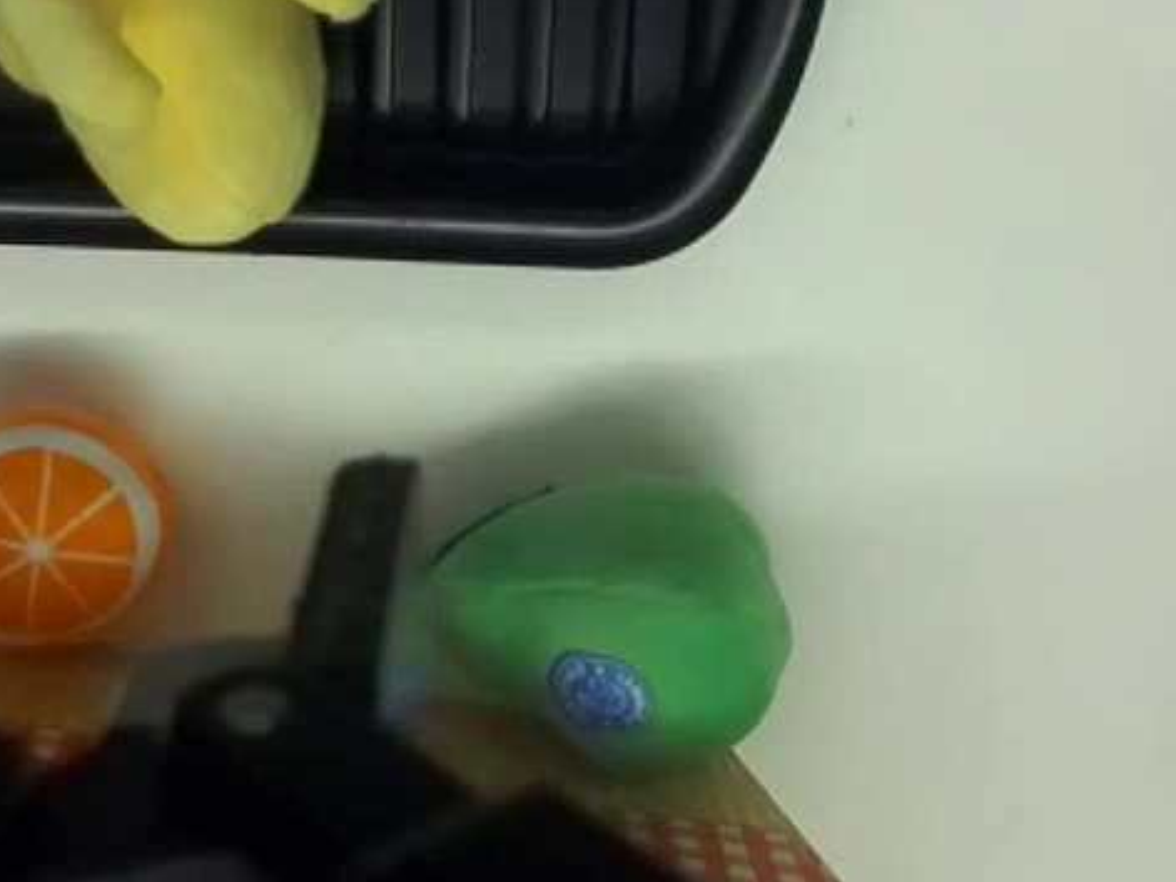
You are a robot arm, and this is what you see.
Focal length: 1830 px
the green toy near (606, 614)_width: 8.0 centimetres
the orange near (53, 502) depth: 40.3 centimetres
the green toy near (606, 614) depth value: 39.0 centimetres
